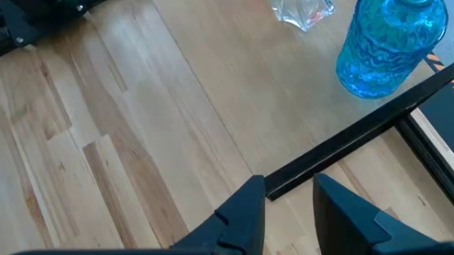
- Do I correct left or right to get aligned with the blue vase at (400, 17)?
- Hmm, right.
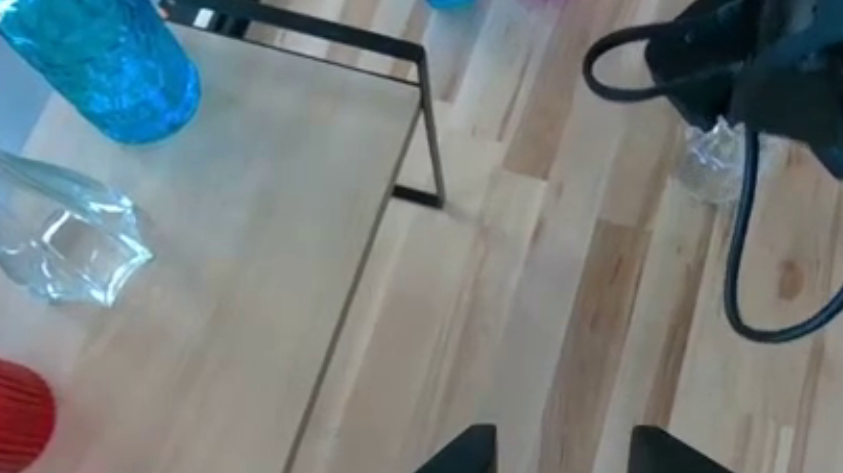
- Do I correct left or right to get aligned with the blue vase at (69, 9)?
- Hmm, left.
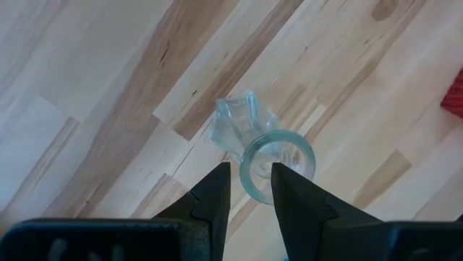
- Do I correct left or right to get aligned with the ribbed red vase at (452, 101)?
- Hmm, right.
